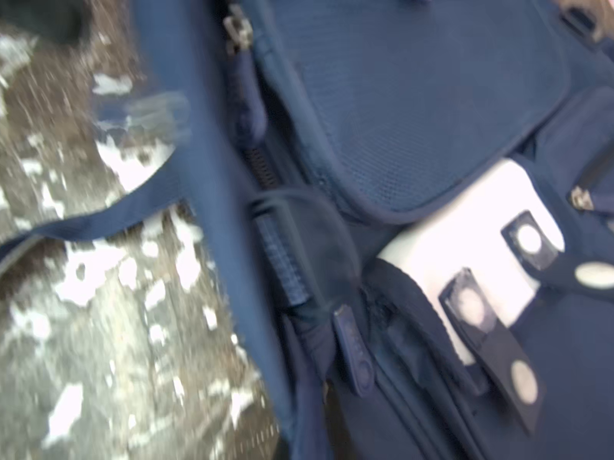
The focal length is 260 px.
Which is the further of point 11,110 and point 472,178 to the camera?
point 11,110

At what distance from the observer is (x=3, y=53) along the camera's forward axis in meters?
0.170

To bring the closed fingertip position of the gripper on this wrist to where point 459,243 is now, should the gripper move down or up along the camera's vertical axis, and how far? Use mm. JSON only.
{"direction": "up", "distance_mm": 45}

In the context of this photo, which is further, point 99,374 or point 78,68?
point 78,68

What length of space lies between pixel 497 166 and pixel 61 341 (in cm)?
24.5

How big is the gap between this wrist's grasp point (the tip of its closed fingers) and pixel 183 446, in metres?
0.103

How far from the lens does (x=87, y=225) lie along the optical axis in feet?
0.504

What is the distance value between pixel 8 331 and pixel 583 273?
288mm

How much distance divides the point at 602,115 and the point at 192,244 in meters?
0.265

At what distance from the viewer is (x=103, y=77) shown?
17.7 cm

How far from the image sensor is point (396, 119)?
0.093 m

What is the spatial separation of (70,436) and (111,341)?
4.5 cm

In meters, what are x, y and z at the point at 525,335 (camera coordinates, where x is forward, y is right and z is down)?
(0.105, 0.090, 0.041)

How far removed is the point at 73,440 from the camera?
0.445 feet

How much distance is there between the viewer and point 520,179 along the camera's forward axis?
0.129 m

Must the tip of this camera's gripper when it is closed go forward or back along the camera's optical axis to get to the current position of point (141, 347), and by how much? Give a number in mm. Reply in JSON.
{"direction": "forward", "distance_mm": 54}

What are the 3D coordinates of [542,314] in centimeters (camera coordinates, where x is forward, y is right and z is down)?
(11.1, 10.3, 3.5)

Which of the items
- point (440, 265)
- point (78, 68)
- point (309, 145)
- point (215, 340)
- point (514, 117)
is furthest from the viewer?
point (78, 68)

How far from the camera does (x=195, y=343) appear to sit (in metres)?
0.153

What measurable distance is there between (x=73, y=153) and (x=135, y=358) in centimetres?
12.5

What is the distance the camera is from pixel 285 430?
6.8cm

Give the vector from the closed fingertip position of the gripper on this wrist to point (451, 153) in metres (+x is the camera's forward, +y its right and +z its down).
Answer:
(0.010, 0.058, -0.080)

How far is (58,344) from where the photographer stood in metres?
0.143

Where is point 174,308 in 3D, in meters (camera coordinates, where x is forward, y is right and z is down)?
(0.155, -0.079, 0.044)

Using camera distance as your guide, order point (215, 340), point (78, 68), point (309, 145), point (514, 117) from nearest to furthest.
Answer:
point (309, 145) < point (514, 117) < point (215, 340) < point (78, 68)

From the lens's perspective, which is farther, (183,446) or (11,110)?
(11,110)

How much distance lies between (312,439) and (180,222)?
0.460 ft
